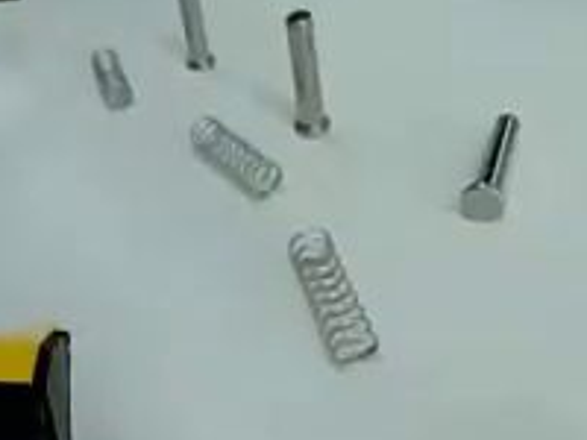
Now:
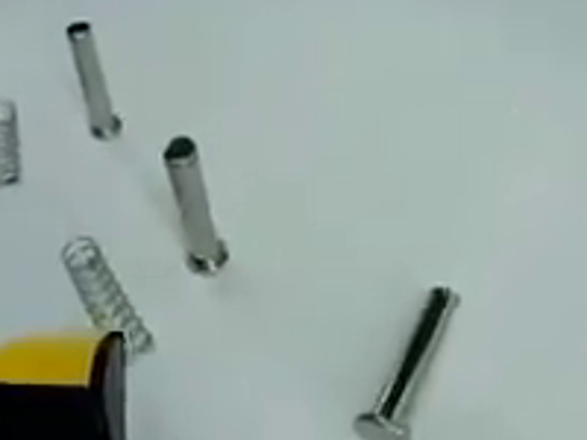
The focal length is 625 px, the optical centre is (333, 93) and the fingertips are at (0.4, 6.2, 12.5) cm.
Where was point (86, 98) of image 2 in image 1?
[186, 34]
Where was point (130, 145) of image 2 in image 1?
[224, 71]
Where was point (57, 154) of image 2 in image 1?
[159, 84]
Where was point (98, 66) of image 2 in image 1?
[198, 5]
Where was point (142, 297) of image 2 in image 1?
[268, 150]
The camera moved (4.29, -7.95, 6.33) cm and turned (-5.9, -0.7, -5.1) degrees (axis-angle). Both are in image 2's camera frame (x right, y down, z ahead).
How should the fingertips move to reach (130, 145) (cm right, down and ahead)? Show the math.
Match in image 1: (224, 71)
Lens distortion: small
With the camera's turn undone = (224, 71) rotated by (5.9, 0.7, 5.1) degrees = (236, -3)
Shift in y = -3 - 145 = -148 px
Pixels from centre = -3 - 93 = -96 px
Depth = (focal length * move down - pixels from centre * move ahead) / shift = (625 * (-7.95) - (-96) * 6.33) / (-148) = (-4968.75 - (-607.68)) / (-148) = -4361.07 / (-148) = 29.5 cm
Right of the camera: about -10.0 cm
Down from the camera: about 2.5 cm
Offset = (right, down, depth) - fingertips = (-10.0, 2.5, 29.5) - (0.4, 6.2, 12.5) = (-10.4, -3.7, 17.0) cm
Between the fingers? no
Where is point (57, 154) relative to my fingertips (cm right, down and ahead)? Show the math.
Match in image 1: (159, 84)
Lens distortion: large, but it mostly cancels out here
With the camera's turn undone = (159, 84) rotated by (5.9, 0.7, 5.1) degrees = (170, 4)
Shift in y = 4 - 154 = -150 px
Pixels from centre = 4 - 93 = -89 px
Depth = (focal length * move down - pixels from centre * move ahead) / shift = (625 * (-7.95) - (-89) * 6.33) / (-150) = (-4968.75 - (-563.37)) / (-150) = -4405.38 / (-150) = 29.4 cm
Right of the camera: about -14.0 cm
Down from the camera: about 3.1 cm
Offset = (right, down, depth) - fingertips = (-14.0, 3.1, 29.4) - (0.4, 6.2, 12.5) = (-14.4, -3.1, 16.9) cm
Between the fingers? no
